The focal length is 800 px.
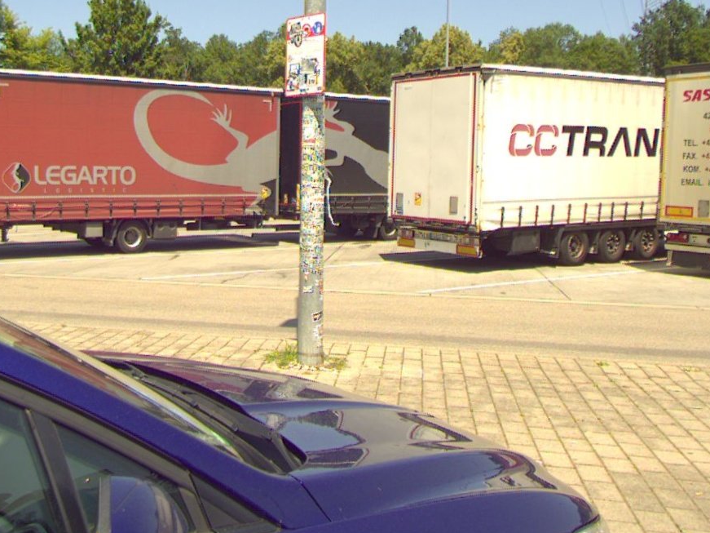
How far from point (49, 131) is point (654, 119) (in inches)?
499

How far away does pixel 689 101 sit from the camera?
17103 mm

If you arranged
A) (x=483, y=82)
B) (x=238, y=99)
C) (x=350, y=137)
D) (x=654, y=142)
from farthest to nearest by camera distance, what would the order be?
(x=350, y=137)
(x=238, y=99)
(x=654, y=142)
(x=483, y=82)

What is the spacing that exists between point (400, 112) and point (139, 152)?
20.0ft

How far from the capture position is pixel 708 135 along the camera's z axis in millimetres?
16846

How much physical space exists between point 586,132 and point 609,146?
894mm

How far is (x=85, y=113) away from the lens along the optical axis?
57.1ft

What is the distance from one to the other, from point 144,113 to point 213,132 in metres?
1.96

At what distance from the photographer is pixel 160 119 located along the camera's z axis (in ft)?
61.2

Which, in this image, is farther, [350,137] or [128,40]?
[128,40]

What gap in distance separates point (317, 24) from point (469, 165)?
10.3 meters

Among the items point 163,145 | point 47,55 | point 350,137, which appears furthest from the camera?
point 47,55

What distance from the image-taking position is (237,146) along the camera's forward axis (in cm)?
2024

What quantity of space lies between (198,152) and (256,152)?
1799 mm

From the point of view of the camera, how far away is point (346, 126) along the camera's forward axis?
73.8ft

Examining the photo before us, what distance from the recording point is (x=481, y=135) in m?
16.5

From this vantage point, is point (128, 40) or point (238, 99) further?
point (128, 40)

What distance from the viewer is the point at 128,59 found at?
4179cm

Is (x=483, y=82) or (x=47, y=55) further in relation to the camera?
(x=47, y=55)

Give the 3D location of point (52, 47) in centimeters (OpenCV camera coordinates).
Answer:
(-1683, -1171, 4214)

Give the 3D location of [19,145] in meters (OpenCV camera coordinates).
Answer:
(-7.33, -2.51, 16.49)

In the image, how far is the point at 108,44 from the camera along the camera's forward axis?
41.9 meters

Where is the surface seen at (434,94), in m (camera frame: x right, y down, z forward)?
(1.57, -3.44, 17.01)
